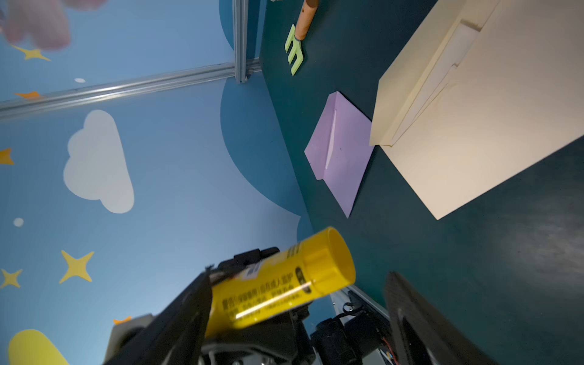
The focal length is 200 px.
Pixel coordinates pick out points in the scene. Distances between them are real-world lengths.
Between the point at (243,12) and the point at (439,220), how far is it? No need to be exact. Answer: 614 mm
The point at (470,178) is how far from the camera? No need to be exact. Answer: 190 mm
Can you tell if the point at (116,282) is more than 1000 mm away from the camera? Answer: No
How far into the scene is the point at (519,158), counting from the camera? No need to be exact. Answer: 155 mm
